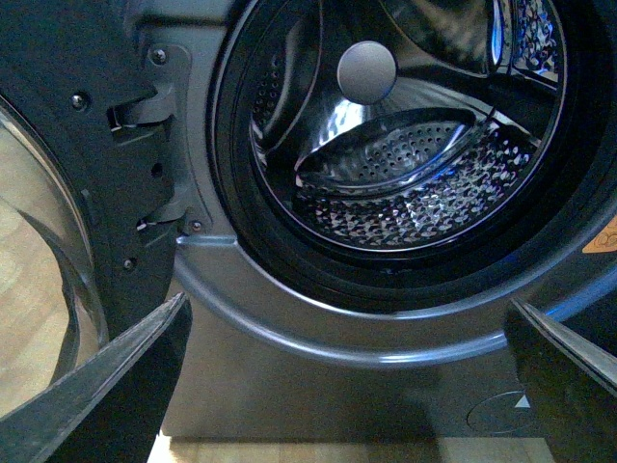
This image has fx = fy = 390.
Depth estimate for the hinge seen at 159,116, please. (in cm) About 28.9cm.
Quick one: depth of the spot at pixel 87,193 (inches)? 9.5in from the camera.
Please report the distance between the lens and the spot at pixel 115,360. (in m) 0.072m, roughly.
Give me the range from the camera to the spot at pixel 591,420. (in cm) Somewhere near 7.2cm.
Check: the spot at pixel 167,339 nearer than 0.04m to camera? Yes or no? No.
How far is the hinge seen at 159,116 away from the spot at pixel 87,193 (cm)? Estimated: 8.4cm.
